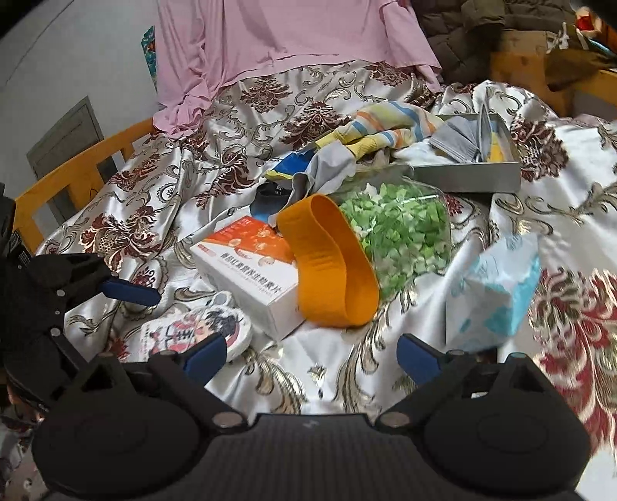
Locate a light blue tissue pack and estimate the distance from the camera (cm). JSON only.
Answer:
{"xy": [498, 293], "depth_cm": 12.0}

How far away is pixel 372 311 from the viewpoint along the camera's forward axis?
199 mm

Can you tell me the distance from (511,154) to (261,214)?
321mm

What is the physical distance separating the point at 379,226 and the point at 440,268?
6.2cm

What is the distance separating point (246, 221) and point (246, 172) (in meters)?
0.256

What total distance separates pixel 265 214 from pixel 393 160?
0.632ft

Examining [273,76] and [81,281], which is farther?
[273,76]

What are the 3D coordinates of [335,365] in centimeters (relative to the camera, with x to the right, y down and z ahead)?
(1.7, 7.0, 19.5)

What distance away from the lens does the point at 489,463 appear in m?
0.036

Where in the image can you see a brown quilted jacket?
[463,39]

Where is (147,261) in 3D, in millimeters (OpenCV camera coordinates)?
(-209, -8, 321)

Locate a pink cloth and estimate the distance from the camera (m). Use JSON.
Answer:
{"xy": [278, 42], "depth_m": 0.814}

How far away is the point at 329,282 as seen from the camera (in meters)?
0.197

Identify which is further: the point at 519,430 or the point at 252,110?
the point at 252,110

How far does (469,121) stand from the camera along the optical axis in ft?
0.980

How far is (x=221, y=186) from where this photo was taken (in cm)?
44.2

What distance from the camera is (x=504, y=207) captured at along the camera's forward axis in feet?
0.782

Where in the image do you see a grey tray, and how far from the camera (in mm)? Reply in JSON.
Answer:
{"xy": [467, 177], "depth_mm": 264}

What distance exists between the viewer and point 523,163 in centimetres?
28.5

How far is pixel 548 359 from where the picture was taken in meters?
0.127

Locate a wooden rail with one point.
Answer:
(73,174)

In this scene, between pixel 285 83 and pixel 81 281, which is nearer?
pixel 81 281
